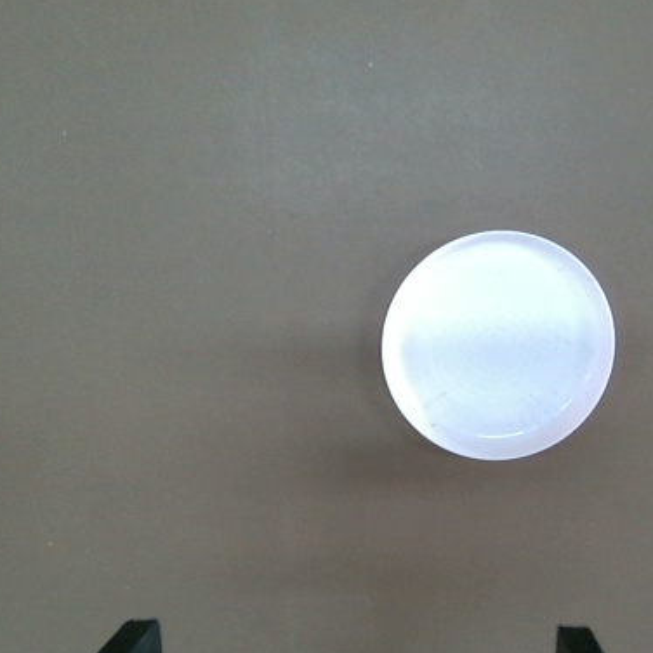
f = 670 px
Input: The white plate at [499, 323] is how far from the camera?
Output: Roughly 543 mm
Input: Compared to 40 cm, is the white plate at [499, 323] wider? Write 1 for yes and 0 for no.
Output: 0
